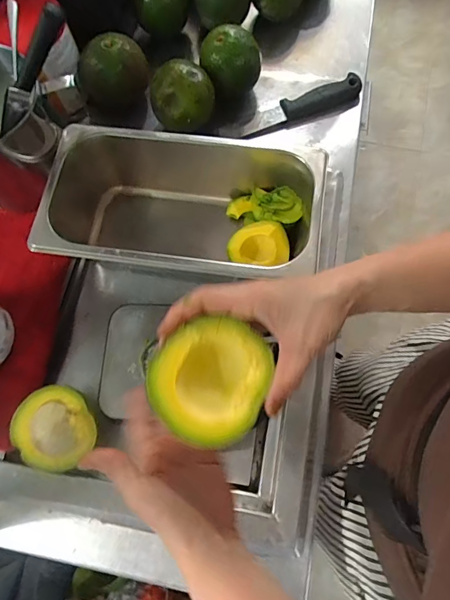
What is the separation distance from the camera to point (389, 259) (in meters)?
0.317

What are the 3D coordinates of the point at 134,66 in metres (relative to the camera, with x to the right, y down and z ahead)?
(-0.122, -0.313, 0.560)

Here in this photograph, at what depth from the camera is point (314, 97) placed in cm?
58.5

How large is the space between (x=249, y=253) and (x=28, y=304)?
0.915 ft

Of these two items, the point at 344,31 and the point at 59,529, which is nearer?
the point at 59,529

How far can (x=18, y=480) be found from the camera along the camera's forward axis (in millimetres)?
447

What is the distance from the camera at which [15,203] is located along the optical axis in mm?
541

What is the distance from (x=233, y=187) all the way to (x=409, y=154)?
3.952 feet

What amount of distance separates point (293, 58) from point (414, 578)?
2.188ft

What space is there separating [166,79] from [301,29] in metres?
0.260

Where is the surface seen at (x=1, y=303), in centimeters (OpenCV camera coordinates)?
(-27.2, 0.4, 50.8)

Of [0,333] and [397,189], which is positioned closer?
[0,333]

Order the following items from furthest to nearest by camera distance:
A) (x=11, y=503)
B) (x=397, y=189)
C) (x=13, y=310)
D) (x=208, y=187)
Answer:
(x=397, y=189), (x=208, y=187), (x=13, y=310), (x=11, y=503)

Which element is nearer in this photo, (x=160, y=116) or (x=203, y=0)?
(x=160, y=116)

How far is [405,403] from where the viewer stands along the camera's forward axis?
35.6cm

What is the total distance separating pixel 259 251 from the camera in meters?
0.528

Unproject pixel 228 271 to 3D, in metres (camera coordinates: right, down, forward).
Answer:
(0.004, -0.031, 0.449)

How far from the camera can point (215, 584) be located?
10.80 inches

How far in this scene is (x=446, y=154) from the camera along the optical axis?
150.3cm

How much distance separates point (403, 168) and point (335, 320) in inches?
55.66

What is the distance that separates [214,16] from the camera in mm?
625

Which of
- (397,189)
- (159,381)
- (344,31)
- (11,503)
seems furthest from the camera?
(397,189)

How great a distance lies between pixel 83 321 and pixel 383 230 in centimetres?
110.0
